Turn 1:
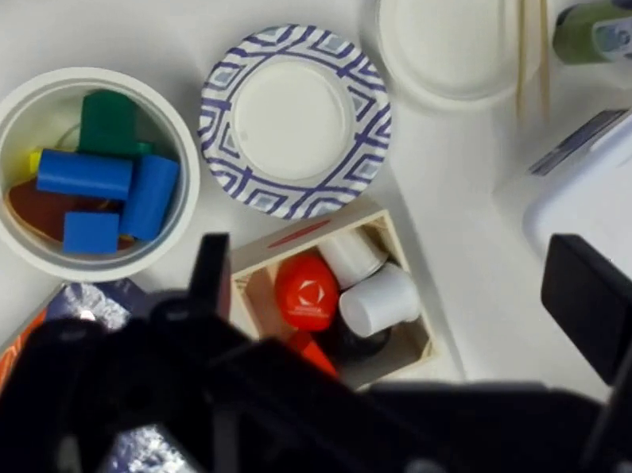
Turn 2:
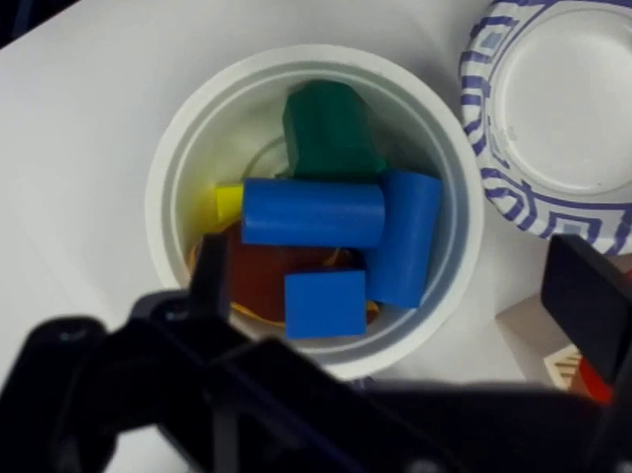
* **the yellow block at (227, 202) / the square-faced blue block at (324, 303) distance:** 7.0 cm
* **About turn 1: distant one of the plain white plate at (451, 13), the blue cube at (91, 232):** the plain white plate
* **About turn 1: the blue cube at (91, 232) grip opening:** 3.8 cm
